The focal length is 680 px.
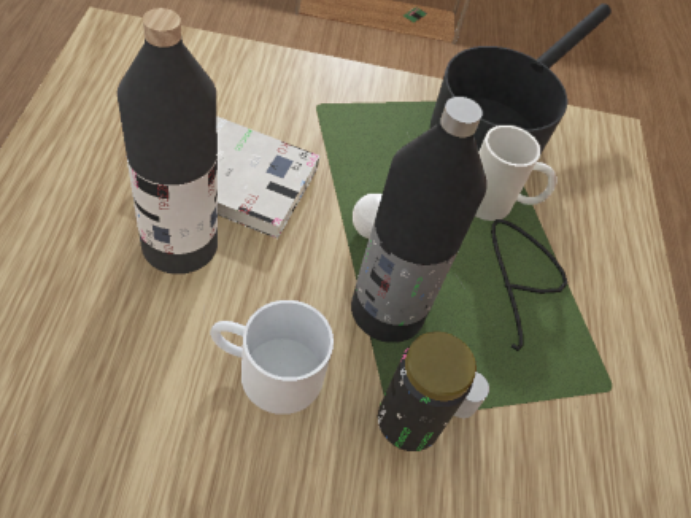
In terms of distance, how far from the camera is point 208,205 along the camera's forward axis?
0.71 meters

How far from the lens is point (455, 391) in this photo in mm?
588

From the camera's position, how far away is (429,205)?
1.884ft

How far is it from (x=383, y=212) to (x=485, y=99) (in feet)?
1.58

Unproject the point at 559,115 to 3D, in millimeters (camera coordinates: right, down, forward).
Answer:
(291, -195, 912)

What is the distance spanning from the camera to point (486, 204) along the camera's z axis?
2.844 ft

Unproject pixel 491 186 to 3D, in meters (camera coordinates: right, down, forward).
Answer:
(0.182, -0.091, 0.842)

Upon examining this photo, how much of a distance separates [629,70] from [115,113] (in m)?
2.10

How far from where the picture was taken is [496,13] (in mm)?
2526

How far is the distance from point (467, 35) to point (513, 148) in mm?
1702

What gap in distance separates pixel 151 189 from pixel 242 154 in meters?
0.22

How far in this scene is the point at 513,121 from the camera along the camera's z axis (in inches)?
39.58

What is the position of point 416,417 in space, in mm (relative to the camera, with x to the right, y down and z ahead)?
(65, 144, 625)

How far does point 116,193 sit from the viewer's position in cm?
83.0

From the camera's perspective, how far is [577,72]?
94.02 inches

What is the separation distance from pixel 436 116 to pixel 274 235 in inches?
11.66

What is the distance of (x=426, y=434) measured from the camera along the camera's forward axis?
65.3 cm
